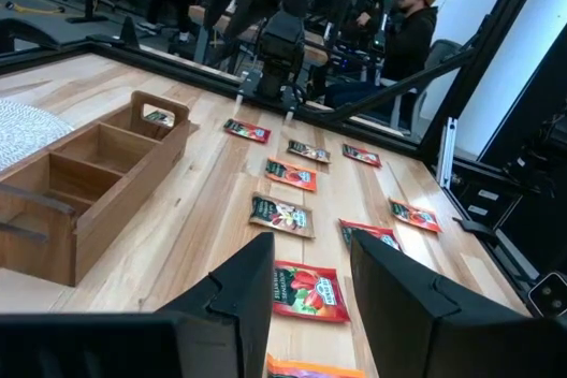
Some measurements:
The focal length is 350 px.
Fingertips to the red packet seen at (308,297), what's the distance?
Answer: approx. 8.2 in
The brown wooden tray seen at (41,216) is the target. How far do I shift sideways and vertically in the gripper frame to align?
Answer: 6.3 in to the left, then 1.3 in down
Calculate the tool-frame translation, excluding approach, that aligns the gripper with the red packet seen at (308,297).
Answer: 0.5 in to the right, then 5.4 in down
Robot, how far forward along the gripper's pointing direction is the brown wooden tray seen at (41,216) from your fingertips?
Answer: approx. 3.9 in
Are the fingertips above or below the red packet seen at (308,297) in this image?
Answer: above
